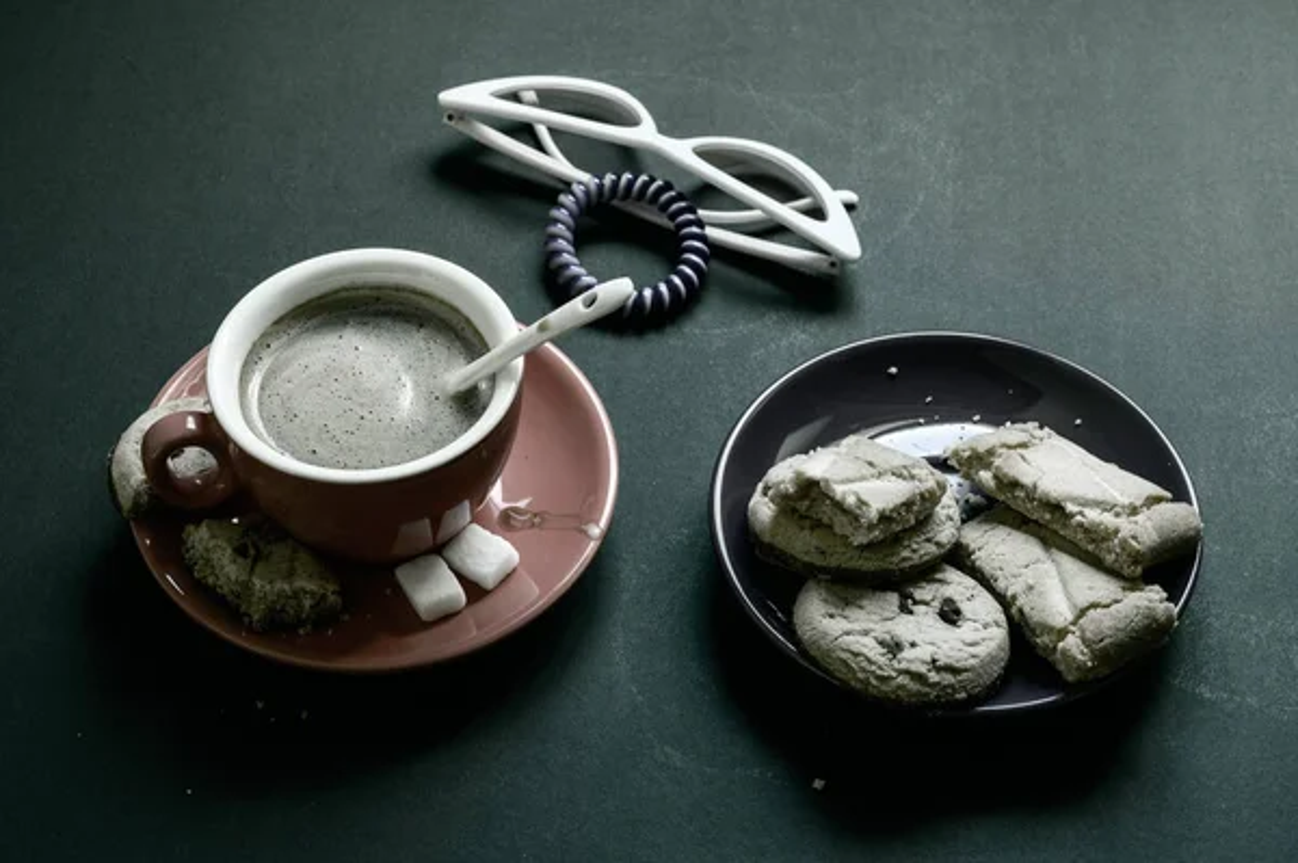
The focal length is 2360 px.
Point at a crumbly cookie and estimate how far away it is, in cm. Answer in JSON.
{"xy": [1080, 496], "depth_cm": 72.0}
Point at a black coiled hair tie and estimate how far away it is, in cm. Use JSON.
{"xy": [639, 193], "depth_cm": 85.1}
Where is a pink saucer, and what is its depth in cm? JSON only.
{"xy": [518, 511], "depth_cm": 73.5}
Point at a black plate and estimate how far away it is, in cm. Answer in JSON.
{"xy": [924, 425], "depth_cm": 77.5}
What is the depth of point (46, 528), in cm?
75.5
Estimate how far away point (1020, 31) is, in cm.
93.7
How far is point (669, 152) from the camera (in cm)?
86.3
